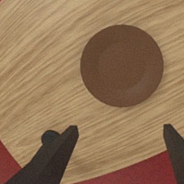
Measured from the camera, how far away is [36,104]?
516 mm

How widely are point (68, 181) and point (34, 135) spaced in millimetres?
253

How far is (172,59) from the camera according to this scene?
0.39m

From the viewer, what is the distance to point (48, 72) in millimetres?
473

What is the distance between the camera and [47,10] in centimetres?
42.3

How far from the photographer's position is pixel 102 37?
39.8 centimetres

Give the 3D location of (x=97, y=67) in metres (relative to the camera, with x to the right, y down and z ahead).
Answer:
(0.014, -0.068, 0.433)

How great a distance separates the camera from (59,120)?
51.3 centimetres

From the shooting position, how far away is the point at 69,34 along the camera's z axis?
1.405ft

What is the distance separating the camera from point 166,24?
1.189ft

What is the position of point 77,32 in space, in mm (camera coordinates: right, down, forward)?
(-47, -170, 422)

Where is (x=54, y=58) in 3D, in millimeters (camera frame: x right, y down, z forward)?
(-120, -101, 458)

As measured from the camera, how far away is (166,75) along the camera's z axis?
40.2cm
